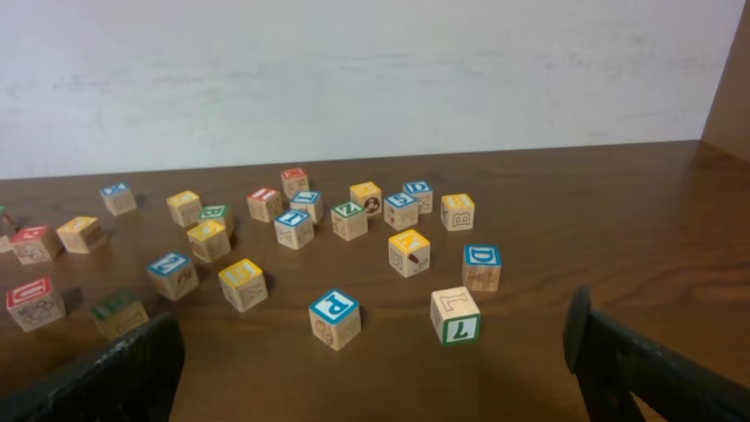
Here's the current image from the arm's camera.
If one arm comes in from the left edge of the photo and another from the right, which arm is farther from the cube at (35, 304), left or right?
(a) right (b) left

(a) right

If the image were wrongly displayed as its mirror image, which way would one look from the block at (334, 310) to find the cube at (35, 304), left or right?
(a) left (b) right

(b) right

